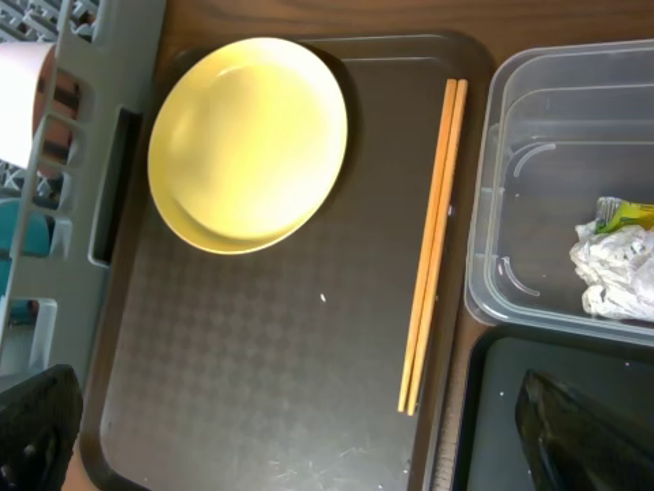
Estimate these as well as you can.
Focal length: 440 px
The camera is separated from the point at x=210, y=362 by 0.36 metres.
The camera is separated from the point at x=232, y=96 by 0.39 metres.
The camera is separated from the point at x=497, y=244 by 0.30 metres.
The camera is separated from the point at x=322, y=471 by 0.32 metres.
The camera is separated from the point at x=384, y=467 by 0.30 metres.
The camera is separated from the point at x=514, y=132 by 0.30 metres.
